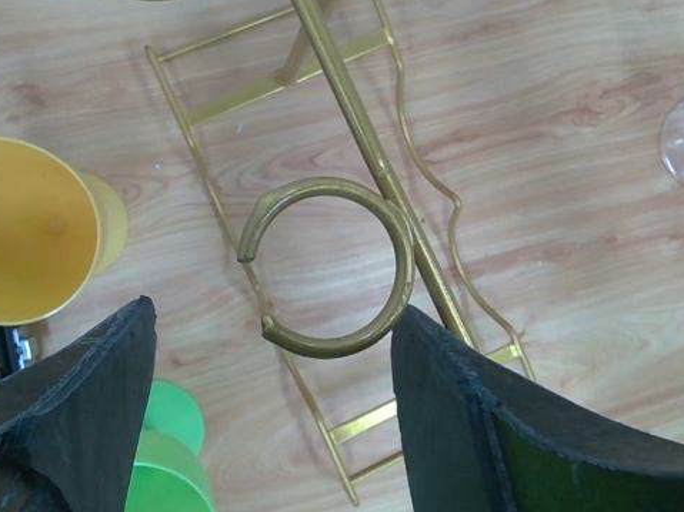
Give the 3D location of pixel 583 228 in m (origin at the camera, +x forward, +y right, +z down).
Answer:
(0.504, 0.187, -0.022)

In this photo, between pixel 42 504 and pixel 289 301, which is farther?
pixel 289 301

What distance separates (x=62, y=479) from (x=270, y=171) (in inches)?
14.73

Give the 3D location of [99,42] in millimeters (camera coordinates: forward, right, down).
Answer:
(408, -168, -149)

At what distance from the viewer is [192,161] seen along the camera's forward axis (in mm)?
429

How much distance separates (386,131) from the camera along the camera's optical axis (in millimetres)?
462

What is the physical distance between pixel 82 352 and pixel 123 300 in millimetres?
339

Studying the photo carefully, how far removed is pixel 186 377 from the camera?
0.438m

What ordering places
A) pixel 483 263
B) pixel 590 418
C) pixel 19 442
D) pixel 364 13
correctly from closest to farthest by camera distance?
pixel 19 442, pixel 590 418, pixel 364 13, pixel 483 263

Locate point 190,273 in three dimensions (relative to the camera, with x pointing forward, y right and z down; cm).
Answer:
(43.4, -10.9, 1.2)

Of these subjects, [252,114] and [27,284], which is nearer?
[27,284]

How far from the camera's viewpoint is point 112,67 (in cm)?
41.1

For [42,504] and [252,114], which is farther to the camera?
[252,114]

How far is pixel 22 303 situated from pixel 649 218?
0.464 metres

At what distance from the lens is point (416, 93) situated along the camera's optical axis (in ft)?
1.526

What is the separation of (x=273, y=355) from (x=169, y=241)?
0.369ft

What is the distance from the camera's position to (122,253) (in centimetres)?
42.1

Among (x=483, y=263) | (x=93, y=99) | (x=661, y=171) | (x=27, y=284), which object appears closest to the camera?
(x=27, y=284)

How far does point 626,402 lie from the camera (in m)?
0.523

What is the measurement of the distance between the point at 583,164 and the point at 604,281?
0.094 metres

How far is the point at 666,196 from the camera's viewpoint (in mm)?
520

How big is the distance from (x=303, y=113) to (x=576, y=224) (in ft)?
0.759

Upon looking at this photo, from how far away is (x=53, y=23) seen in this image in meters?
0.400
